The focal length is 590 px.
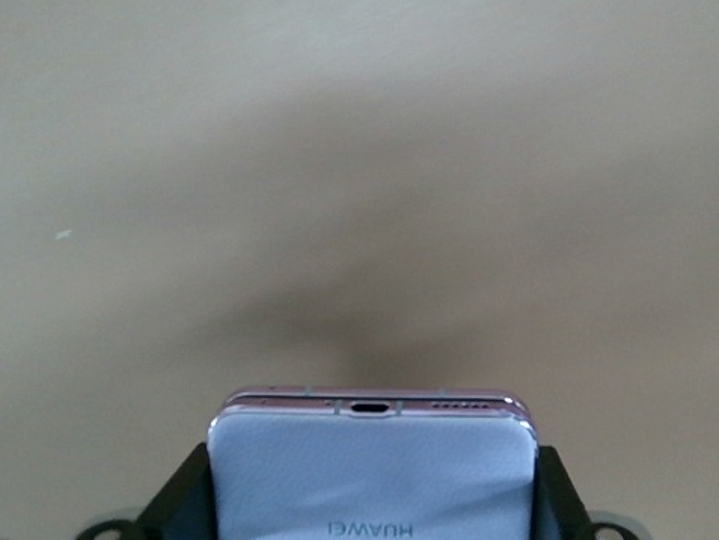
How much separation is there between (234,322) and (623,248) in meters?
0.188

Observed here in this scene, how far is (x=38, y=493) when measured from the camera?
12.13 inches

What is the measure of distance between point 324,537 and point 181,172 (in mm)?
171

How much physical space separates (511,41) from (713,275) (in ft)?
0.507

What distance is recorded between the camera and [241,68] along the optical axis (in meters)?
0.242

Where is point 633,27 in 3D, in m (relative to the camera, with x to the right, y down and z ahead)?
(0.118, -0.105, 0.238)

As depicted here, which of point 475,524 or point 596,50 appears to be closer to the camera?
point 475,524

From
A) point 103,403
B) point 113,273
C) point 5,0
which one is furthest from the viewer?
point 103,403

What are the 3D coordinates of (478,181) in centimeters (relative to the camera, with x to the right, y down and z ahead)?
(5.4, -4.0, 25.9)

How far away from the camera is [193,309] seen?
0.911 feet

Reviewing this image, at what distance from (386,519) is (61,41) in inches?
8.61

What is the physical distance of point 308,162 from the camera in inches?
10.06

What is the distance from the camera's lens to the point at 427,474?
132mm

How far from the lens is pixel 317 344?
284 mm

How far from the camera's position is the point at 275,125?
0.821 ft

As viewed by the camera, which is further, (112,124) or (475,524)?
(112,124)

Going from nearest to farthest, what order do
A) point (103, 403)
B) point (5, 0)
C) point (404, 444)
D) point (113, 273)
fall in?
point (404, 444), point (5, 0), point (113, 273), point (103, 403)

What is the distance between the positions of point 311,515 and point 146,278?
0.167m

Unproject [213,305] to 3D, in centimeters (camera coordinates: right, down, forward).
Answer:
(-6.7, 1.6, 27.7)

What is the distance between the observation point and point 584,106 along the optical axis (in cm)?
24.8

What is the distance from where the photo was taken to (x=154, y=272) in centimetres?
27.1

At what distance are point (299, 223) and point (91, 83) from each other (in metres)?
0.101
